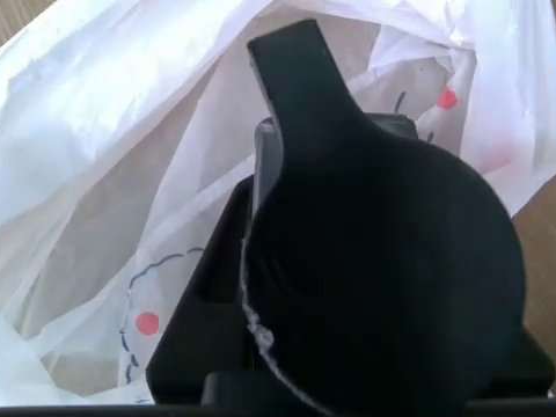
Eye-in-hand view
Prompt: Checking: how far is point (224, 154) from point (150, 23), in inches?
Response: 3.0

Prompt: Point (150, 23) or point (155, 238): which one is nearer the camera?
Response: point (150, 23)

Prompt: From the camera, how far is point (224, 154), in inches?
Response: 8.8

Prompt: Tell me the distance from the viewpoint to point (159, 51). Report lengths in inches.
Response: 7.4

